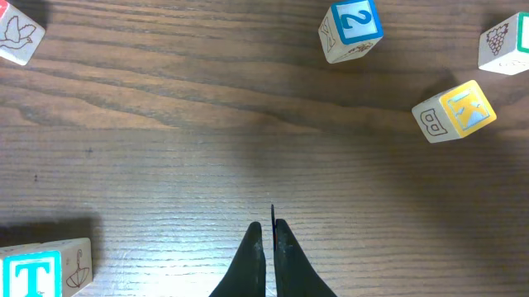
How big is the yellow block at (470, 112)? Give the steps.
True size ≈ 3.0 cm
Opposite edges: (456, 87), (479, 128)
Size in pixels = √((479 − 456)² + (128 − 87)²) = 47 px
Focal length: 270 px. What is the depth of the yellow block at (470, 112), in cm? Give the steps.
Depth = focal length × true size ÷ size in pixels = 270 × 3.0 ÷ 47 = 17.2 cm
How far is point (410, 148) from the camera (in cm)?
19.9
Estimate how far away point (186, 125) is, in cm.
18.9
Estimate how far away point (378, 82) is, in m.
0.202
